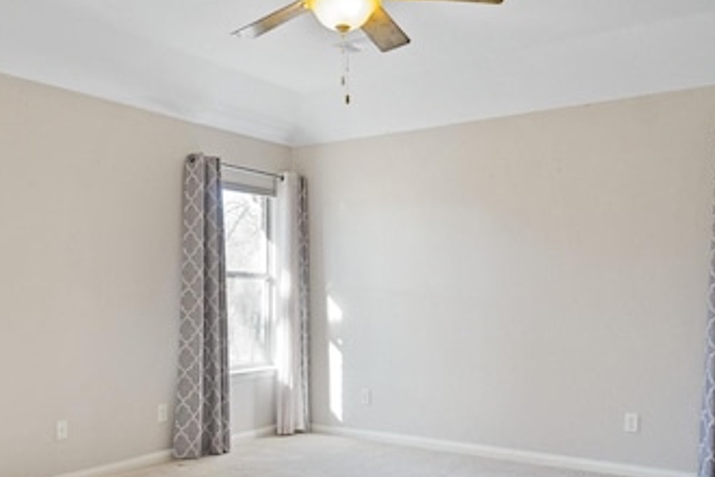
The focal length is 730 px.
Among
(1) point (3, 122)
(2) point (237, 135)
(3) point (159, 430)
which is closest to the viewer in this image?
(1) point (3, 122)

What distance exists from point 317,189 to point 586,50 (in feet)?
8.16

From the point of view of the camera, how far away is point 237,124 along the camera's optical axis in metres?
5.82

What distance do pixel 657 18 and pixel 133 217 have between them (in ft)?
11.4

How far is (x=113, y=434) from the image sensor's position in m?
4.72

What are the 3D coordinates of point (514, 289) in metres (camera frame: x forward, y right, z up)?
(5.31, 1.12, -0.38)

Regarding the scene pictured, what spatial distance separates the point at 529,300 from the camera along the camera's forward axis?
5.25 meters

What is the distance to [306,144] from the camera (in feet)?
21.0

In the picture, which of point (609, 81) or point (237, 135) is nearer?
point (609, 81)

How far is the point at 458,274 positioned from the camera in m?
5.57

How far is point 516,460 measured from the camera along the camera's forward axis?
513 centimetres

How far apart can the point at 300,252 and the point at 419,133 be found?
138 cm

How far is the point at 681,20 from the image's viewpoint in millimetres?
4407

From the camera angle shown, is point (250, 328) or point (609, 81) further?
point (250, 328)

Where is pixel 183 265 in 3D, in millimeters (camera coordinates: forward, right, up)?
(5256, -1269, -204)

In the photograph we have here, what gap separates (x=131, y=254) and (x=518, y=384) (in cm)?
288

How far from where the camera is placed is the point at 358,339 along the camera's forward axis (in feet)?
19.7

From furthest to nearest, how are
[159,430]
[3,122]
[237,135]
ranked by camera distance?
1. [237,135]
2. [159,430]
3. [3,122]

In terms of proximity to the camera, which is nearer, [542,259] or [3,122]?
[3,122]

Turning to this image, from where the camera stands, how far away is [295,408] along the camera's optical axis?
19.7 ft

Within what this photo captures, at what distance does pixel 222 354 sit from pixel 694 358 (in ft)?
10.5

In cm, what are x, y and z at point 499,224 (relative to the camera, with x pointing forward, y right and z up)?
(542, 102, 9)

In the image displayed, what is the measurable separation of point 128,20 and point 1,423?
8.00ft
